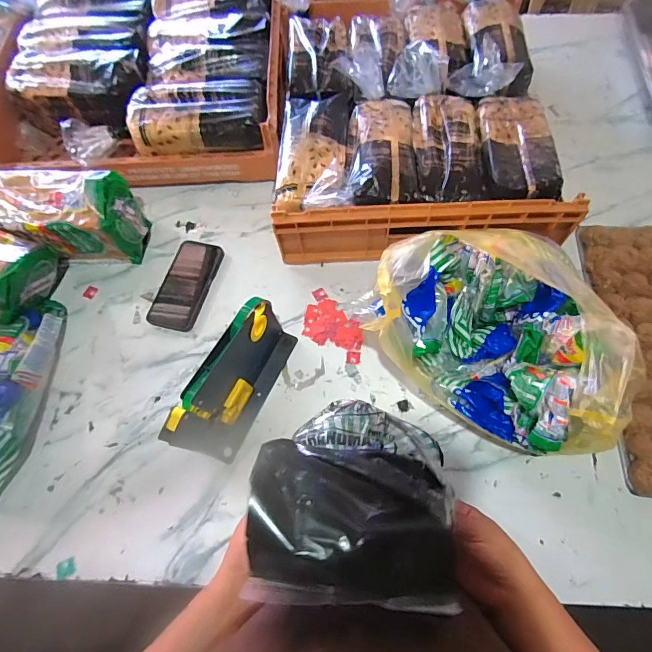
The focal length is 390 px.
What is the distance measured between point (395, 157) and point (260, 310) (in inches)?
12.70

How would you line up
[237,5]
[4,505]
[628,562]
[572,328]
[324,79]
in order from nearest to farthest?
[572,328] → [628,562] → [4,505] → [324,79] → [237,5]

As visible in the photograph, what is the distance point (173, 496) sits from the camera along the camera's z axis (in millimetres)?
567

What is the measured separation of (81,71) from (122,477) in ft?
2.48

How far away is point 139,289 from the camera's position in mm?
749

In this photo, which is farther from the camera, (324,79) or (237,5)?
(237,5)

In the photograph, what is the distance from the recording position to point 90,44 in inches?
33.05

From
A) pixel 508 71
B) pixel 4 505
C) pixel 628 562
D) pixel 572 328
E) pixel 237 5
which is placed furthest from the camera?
pixel 237 5

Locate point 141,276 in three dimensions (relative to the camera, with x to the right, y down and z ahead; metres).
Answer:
(-0.342, -0.091, 0.768)

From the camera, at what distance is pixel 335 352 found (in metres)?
0.64

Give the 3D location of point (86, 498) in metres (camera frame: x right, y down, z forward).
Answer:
(-0.342, 0.248, 0.583)

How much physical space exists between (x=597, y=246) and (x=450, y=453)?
460mm

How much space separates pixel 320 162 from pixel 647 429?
63.9 cm

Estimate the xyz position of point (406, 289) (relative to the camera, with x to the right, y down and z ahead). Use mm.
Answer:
(88, -39, 418)

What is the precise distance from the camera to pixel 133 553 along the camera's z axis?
1.792 ft

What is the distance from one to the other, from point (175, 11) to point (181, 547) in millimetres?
1028

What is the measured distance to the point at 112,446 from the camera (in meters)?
0.61

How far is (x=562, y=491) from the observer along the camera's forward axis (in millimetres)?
522

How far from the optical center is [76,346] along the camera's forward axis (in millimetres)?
705

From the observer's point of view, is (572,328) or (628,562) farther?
(628,562)

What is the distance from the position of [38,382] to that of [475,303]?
0.66 meters

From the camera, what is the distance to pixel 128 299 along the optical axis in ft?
2.42

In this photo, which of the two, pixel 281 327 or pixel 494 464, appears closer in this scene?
pixel 494 464
